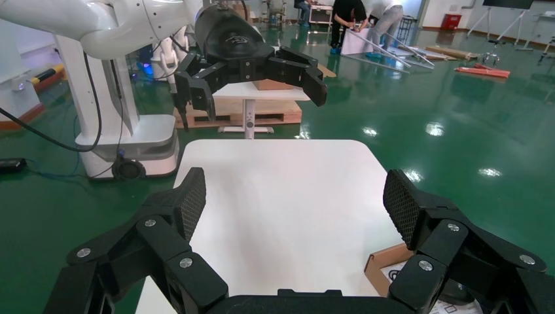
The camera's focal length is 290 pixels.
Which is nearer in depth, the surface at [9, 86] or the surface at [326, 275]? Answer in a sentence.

The nearer one is the surface at [326, 275].

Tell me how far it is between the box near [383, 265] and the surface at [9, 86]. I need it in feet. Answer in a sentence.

I'd say 10.0ft.

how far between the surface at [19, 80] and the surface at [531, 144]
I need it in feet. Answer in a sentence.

That's roughly 14.0ft.

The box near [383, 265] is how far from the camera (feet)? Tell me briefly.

1.7ft.

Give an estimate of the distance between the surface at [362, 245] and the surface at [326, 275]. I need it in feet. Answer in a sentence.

I'd say 0.3ft.

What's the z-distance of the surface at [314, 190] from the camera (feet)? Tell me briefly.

2.4ft from the camera.

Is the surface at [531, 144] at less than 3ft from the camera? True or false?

False.

